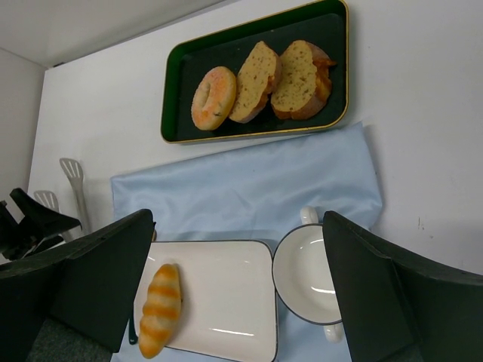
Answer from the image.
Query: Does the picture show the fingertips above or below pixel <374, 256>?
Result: above
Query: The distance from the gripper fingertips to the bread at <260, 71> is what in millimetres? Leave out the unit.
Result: 294
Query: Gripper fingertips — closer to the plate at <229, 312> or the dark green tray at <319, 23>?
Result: plate
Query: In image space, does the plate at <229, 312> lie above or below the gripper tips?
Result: below
